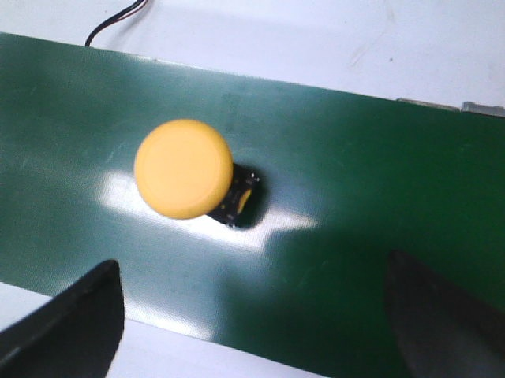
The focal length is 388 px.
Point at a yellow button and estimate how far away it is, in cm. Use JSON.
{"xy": [182, 168], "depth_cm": 14.2}
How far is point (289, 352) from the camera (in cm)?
19.9
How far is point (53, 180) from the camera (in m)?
0.230
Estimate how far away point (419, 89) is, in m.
0.279
